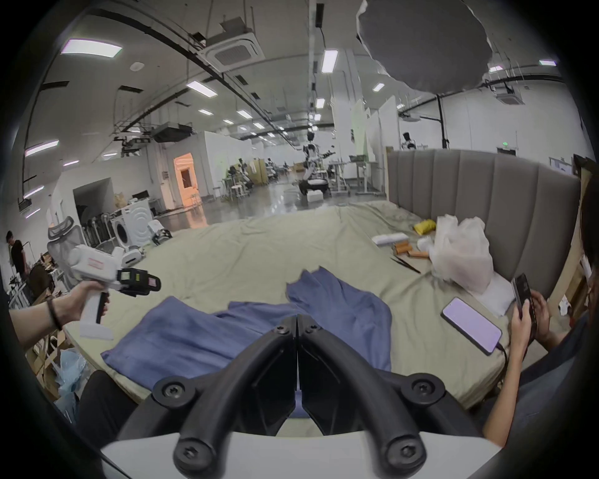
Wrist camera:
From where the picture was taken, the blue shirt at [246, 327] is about 0.35 m away.
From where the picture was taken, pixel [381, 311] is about 0.34 m away.
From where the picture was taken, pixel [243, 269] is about 0.59 m away.
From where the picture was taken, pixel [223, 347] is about 0.31 m away.
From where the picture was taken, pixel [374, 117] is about 2.91 m away.
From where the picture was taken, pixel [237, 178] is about 6.16 m away.
